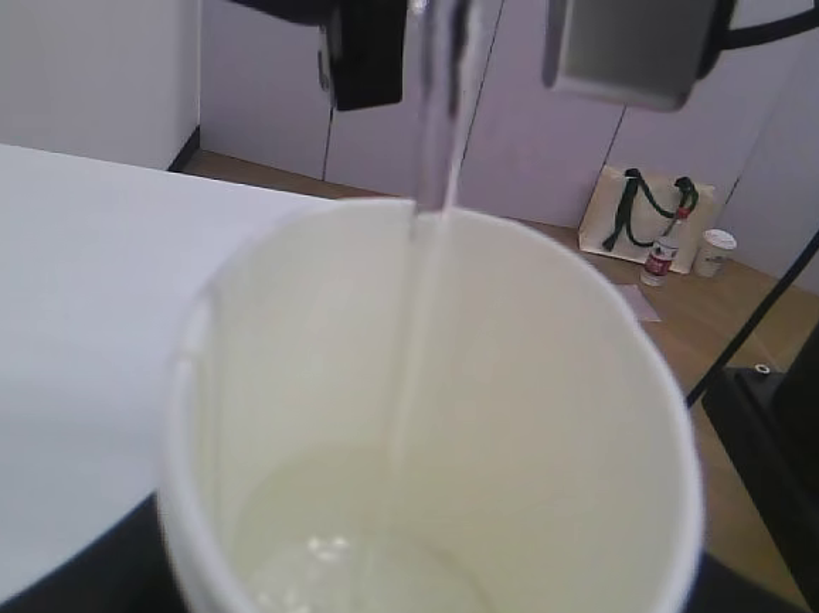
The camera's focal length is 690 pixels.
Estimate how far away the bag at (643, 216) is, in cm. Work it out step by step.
True size ≈ 33.5 cm
Edges: (590, 204), (705, 230)
Apparent size = √((705 − 590)² + (230 − 204)²) = 118 px
Depth = focal length × true size / apparent size = 690 × 33.5 / 118 = 195.9 cm
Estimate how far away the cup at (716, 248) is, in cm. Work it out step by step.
True size ≈ 13.8 cm
Edges: (707, 276), (723, 231)
Apparent size = √((723 − 707)² + (276 − 231)²) = 48 px
Depth = focal length × true size / apparent size = 690 × 13.8 / 48 = 198.4 cm
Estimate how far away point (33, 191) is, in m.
0.428
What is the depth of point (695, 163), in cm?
201.3
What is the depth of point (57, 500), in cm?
25.8
